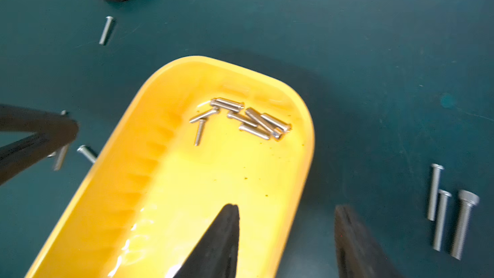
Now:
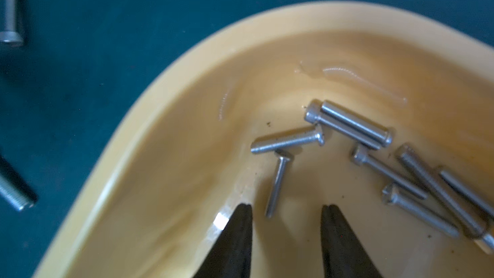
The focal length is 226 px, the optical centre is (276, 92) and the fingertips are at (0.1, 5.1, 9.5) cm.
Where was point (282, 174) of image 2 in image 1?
[201, 127]
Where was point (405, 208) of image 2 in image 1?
[248, 131]
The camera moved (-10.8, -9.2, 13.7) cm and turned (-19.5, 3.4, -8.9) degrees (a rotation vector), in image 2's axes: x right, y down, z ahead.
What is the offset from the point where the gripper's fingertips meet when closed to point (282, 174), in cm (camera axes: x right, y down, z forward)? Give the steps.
Match in image 1: (201, 127)
Lens distortion: small
Without the rotation = (201, 127) rotated by (19.5, -3.4, 8.9) degrees = (186, 36)
Shift in y = 36 − 174 = -138 px
Pixels from centre = 36 − 92 = -56 px
Depth = (focal length × move down − pixels from centre × move ahead) / shift = (226 × (-9.2) − (-56) × 13.7) / (-138) = (-2079.2 − (-767.2)) / (-138) = -1312 / (-138) = 9.5 cm
Right of the camera ≈ 0.3 cm
Down from the camera ≈ 3.2 cm
Offset = (right, down, depth) − fingertips = (0.3, 3.2, 9.5) − (0.1, 5.1, 9.5) = (0.2, -1.9, 0.0) cm
Would closing now pinch that exact spot? maybe
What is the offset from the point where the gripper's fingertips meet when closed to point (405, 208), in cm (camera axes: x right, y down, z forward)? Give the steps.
Match in image 1: (248, 131)
Lens distortion: small
Without the rotation = (248, 131) rotated by (19.5, -3.4, 8.9) degrees = (234, 48)
Shift in x = 234 − 405 = -171 px
Pixels from centre = 234 − 276 = -42 px
Depth = (focal length × move right − pixels from centre × move ahead) / shift = (226 × (-10.8) − (-42) × 13.7) / (-171) = (-2440.8 − (-575.4)) / (-171) = -1865.4 / (-171) = 10.9 cm
Right of the camera ≈ 6.3 cm
Down from the camera ≈ 5.2 cm
Offset = (right, down, depth) − fingertips = (6.3, 5.2, 10.9) − (0.1, 5.1, 9.5) = (6.2, 0.1, 1.4) cm
Would closing now pinch that exact spot? no
